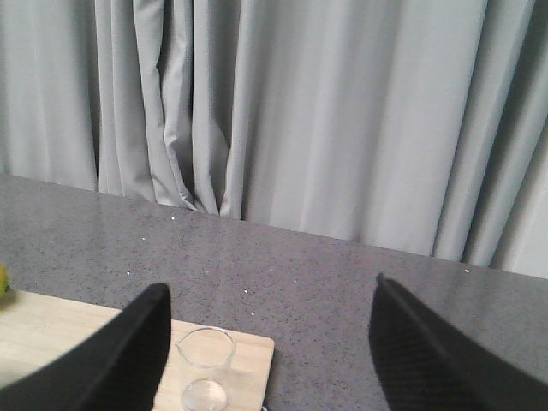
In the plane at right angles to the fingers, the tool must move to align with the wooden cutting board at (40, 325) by 24 centimetres to the left and 21 centimetres down.
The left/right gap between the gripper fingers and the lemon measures 29 centimetres to the left.
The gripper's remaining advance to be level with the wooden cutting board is 27 centimetres.
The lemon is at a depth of 45 centimetres.
